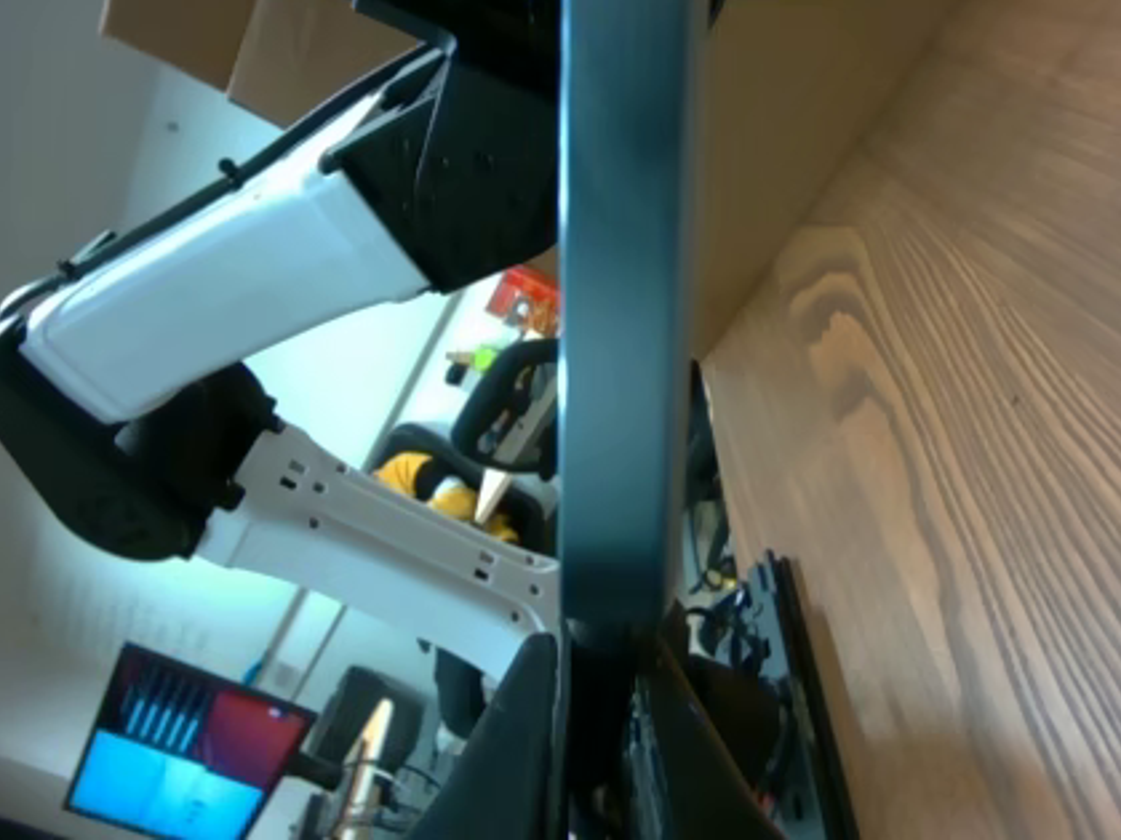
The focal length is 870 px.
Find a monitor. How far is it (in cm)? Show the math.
Location: (190, 750)
Endpoints: (95, 725), (273, 791)
Size in the image = √((273 - 95)² + (791 - 725)²) = 190 px
Real size ≈ 32.2 cm
Depth = focal length · real size / size in the image = 870 · 32.2 / 190 = 147.4 cm
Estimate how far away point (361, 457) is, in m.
2.787
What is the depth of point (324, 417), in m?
2.727
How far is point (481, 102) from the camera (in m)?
0.229
